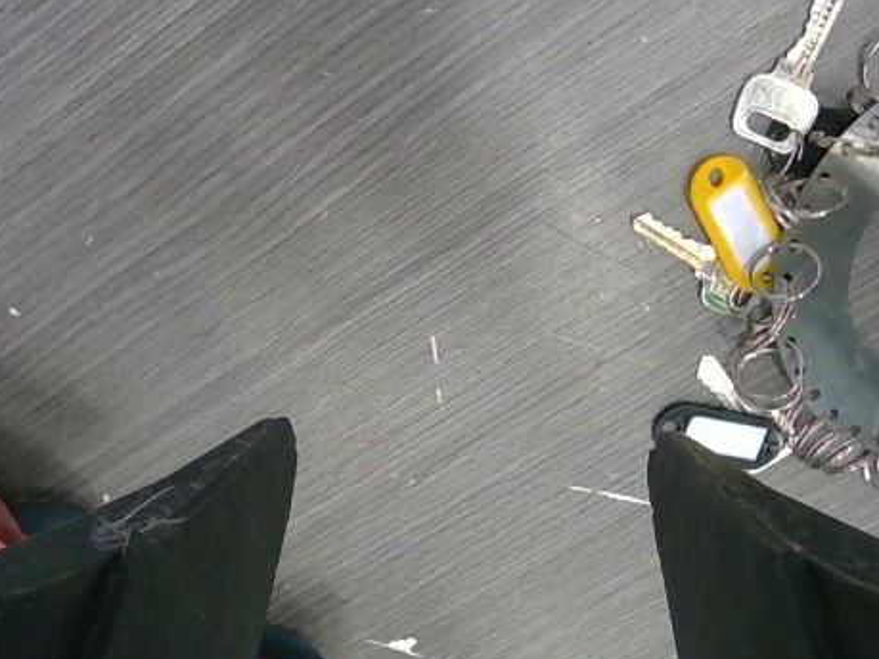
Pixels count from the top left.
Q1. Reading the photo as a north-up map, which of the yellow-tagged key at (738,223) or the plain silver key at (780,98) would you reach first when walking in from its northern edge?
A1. the plain silver key

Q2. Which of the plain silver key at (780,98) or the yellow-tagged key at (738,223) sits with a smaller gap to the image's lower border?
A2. the yellow-tagged key

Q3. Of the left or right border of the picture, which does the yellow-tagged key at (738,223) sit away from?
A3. left

